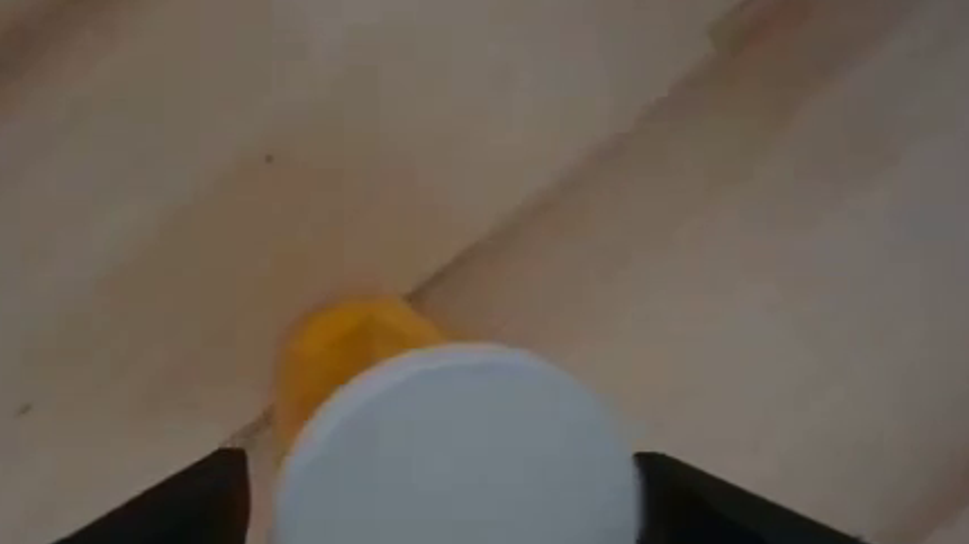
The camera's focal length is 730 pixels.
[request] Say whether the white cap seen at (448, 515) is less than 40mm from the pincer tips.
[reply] yes
